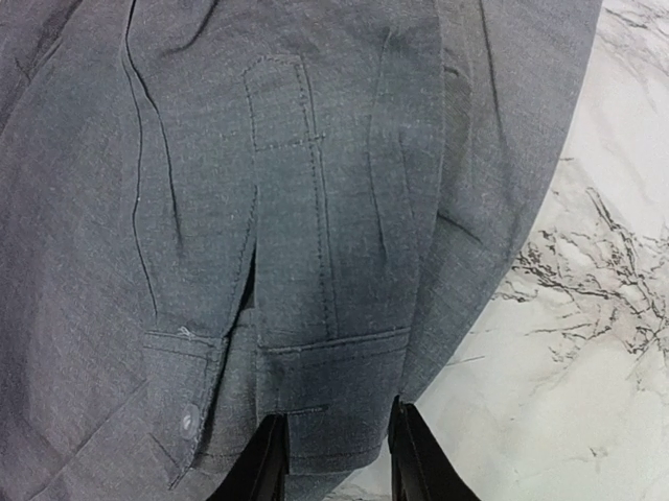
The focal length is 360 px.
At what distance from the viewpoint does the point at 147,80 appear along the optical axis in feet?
0.44

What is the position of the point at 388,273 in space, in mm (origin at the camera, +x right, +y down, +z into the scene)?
(19, 8, 109)

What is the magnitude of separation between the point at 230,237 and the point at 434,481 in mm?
98

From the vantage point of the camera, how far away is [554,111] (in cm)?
11.9

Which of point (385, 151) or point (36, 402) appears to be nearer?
point (385, 151)

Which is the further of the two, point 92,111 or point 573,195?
point 92,111

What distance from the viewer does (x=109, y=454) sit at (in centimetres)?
12.9

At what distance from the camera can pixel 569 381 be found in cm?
11.5

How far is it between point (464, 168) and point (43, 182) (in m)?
0.20

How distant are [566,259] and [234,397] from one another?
0.437 ft

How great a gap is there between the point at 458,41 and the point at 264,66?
3.09 inches

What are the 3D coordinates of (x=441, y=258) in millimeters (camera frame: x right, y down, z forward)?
(40, 4, 120)

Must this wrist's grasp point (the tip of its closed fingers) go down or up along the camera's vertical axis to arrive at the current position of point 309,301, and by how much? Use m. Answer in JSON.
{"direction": "up", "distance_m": 0.036}

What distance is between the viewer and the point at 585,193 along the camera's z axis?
11.8 centimetres

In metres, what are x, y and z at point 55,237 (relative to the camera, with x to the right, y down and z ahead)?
(-0.131, -0.005, 0.141)

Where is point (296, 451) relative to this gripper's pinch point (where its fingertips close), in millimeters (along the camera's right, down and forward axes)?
(-11, 16, 13)

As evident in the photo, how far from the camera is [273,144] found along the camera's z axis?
0.397 ft

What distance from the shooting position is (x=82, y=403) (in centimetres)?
13.4

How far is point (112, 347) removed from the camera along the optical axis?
0.13m

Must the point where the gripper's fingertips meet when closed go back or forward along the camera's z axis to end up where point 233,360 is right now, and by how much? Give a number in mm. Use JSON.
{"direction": "forward", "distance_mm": 23}

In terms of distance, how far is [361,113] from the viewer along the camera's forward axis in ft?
0.38

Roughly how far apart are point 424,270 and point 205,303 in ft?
0.25

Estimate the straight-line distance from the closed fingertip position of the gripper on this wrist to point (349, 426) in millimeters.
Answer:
17

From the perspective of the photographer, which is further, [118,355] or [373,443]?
[118,355]

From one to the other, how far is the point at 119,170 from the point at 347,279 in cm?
11.0
